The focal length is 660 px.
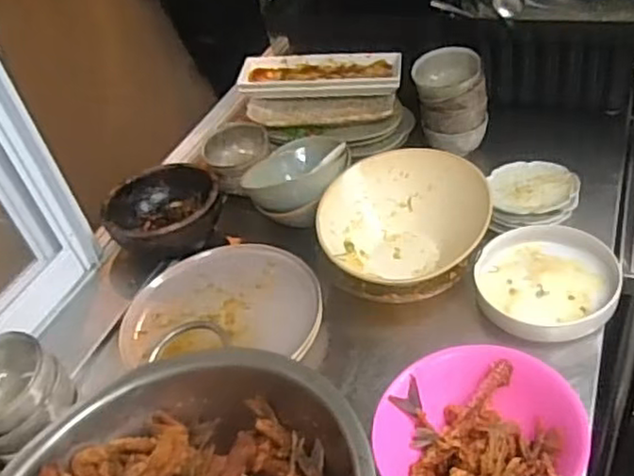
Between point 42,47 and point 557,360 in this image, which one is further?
point 42,47

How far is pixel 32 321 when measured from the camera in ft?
3.070

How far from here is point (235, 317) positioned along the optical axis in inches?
35.97

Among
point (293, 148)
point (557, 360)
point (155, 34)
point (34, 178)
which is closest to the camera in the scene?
point (557, 360)

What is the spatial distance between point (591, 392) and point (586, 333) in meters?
0.083

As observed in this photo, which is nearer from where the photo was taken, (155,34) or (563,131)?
(563,131)

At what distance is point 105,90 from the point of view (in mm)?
1742

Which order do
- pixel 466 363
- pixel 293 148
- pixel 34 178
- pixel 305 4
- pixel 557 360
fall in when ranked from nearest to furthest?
pixel 466 363
pixel 557 360
pixel 34 178
pixel 293 148
pixel 305 4

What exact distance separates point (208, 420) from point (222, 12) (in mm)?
1334

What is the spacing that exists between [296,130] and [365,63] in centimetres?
17.5

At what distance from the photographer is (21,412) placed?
692 millimetres

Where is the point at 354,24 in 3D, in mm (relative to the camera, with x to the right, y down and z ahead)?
(71, -385, 1209)

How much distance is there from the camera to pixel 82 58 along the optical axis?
1.721 meters

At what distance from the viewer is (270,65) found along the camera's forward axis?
1.181 meters

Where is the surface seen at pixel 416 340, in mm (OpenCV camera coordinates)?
(135, 138, 874)

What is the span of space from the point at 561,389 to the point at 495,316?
0.188m

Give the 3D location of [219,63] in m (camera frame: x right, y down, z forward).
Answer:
(-0.253, -0.464, 1.828)

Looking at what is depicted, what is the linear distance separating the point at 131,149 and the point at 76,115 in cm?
15.3

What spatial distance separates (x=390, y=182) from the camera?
38.89 inches

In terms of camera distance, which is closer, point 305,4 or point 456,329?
point 456,329

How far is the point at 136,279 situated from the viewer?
1009mm

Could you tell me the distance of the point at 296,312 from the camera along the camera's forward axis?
34.93 inches

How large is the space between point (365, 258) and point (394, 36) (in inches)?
18.49
